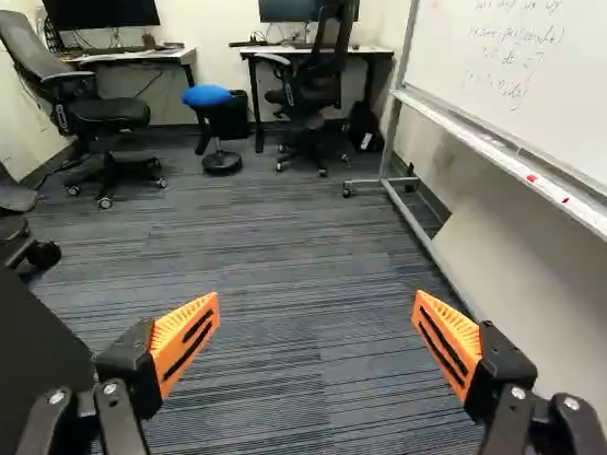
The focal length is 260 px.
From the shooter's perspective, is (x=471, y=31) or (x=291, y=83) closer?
(x=471, y=31)

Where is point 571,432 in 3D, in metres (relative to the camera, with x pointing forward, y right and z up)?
(0.081, 0.093, -0.071)

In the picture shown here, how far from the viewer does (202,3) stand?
2.251m

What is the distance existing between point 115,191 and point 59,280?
86.0 cm

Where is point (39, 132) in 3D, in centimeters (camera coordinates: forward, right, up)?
(212.6, -211.7, 75.9)

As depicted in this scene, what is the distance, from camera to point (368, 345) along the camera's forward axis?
1.015 meters

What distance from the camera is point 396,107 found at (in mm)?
1541

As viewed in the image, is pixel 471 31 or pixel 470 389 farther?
pixel 471 31

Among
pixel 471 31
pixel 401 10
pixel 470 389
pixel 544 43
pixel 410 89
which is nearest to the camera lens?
pixel 470 389

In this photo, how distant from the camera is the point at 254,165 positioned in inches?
89.49

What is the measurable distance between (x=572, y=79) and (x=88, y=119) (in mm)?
2129

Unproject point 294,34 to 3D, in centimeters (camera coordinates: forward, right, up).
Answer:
(242.2, -7.8, 173.2)

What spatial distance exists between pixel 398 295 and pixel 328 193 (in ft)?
3.152

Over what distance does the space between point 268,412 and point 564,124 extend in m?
1.201

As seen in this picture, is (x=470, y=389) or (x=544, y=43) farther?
(x=544, y=43)

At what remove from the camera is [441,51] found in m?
1.134

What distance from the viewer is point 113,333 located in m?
1.071

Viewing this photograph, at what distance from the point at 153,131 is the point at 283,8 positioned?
5.728 ft

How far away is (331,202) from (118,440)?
177.3 centimetres

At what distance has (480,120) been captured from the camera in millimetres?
921

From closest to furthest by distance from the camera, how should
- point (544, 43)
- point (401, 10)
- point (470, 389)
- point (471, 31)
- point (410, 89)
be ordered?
point (470, 389) < point (544, 43) < point (471, 31) < point (410, 89) < point (401, 10)

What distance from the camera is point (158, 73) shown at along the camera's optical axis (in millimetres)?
2534

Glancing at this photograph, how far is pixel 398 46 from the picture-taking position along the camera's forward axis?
6.849 feet
